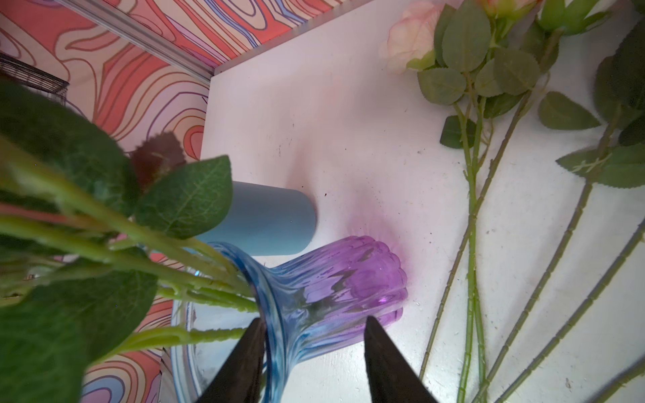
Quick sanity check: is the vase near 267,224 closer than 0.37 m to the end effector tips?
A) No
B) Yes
B)

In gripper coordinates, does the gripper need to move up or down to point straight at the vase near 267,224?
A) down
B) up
A)

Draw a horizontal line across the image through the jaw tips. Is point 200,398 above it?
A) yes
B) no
B)

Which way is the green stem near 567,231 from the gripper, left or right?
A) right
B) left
A)

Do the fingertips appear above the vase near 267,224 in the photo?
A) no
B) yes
A)

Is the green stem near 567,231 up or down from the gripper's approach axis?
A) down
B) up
A)

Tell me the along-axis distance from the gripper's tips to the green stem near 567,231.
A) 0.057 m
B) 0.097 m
B)

